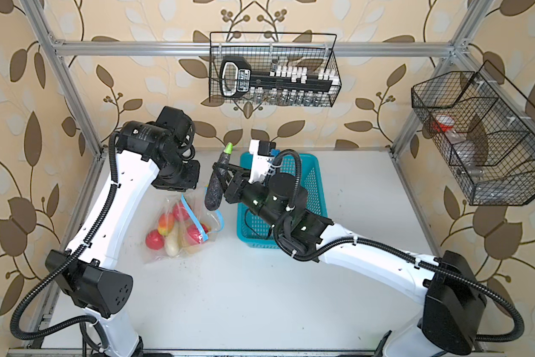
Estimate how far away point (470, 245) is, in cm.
89.0
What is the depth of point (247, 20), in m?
0.886
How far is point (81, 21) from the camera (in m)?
0.892
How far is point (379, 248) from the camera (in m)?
0.502
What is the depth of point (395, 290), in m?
0.490
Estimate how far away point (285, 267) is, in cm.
92.4
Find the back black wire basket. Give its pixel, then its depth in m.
(269, 68), 0.812 m
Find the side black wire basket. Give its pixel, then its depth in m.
(499, 150), 0.745 m
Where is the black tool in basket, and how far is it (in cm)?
(235, 73), 83.6 cm
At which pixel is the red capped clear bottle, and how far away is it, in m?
(443, 123), 0.820 m
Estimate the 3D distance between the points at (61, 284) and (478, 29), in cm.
117.5
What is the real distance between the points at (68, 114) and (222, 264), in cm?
73.1
